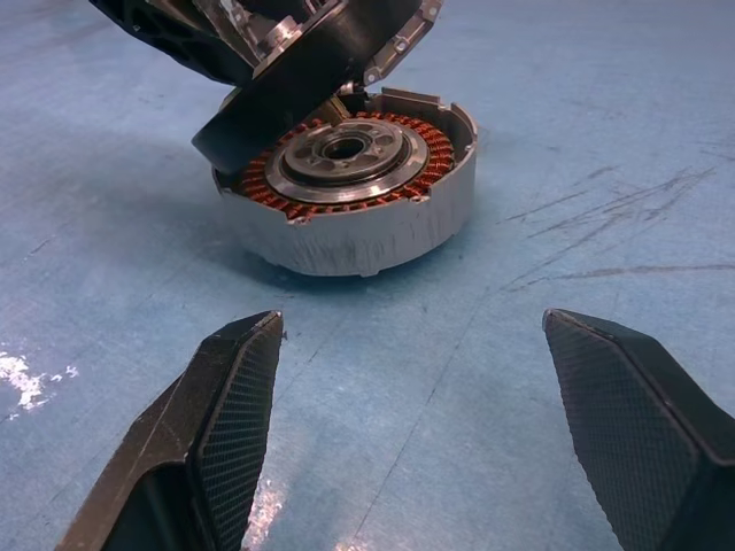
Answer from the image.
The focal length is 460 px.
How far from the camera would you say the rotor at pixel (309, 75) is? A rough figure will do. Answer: 12 cm
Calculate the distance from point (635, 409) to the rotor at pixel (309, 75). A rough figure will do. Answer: 11 cm
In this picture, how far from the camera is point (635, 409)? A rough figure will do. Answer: 7 cm
